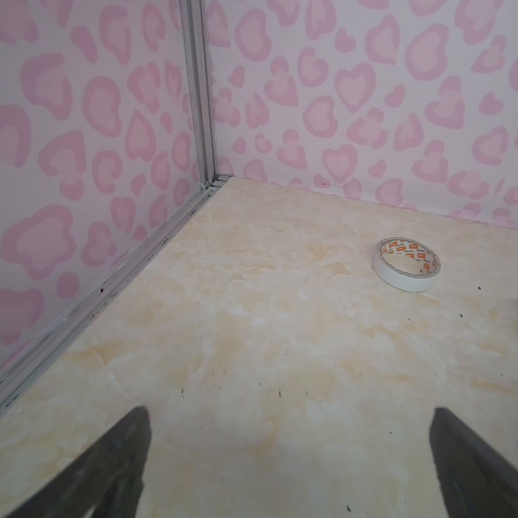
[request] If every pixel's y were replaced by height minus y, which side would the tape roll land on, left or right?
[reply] right
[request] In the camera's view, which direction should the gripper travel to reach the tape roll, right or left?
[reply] right
